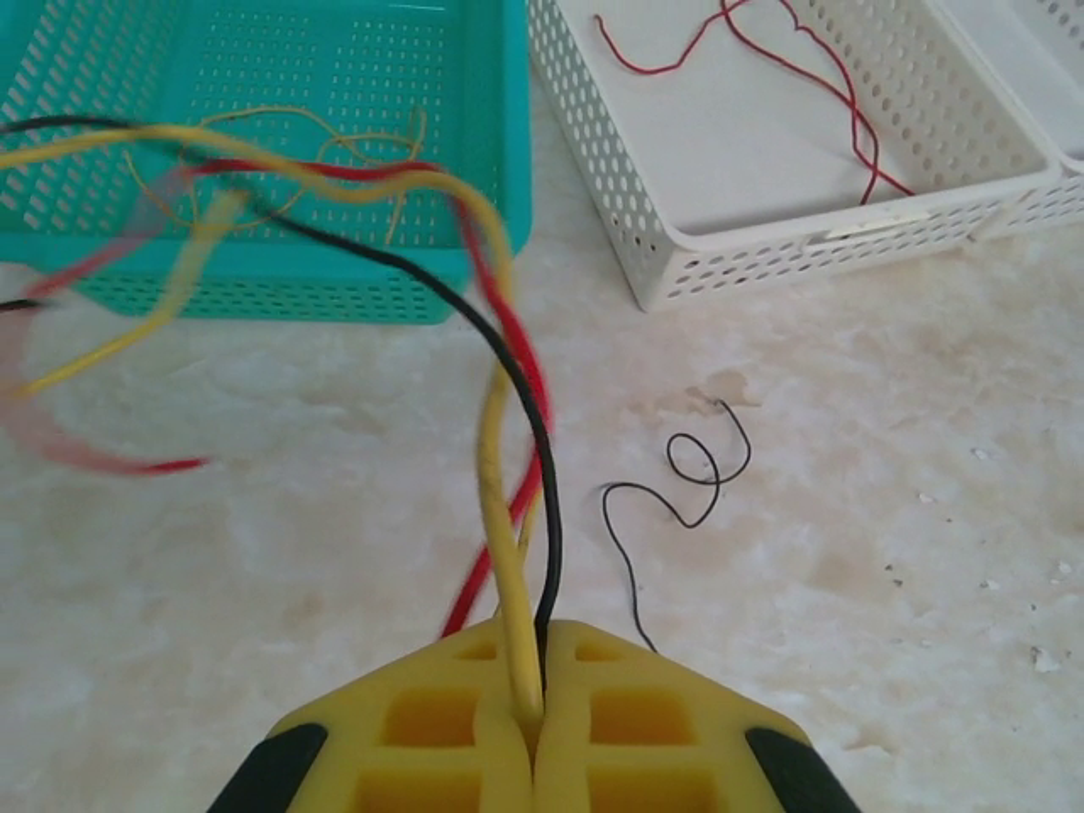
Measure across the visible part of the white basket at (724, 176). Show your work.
Actual span ≈ 26.2 cm
Opposite edges: (575, 158), (987, 76)
Apparent span = √((987 − 575)² + (158 − 76)²) = 420 px
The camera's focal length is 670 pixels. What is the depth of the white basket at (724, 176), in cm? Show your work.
Distance = focal length × actual span ÷ apparent span = 670 × 26.2 ÷ 420 = 41.8 cm
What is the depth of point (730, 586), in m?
0.343
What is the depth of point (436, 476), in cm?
35.2
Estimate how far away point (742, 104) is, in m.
0.493
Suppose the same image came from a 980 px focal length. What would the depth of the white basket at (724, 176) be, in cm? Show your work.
Distance = focal length × actual span ÷ apparent span = 980 × 26.2 ÷ 420 = 61.1 cm
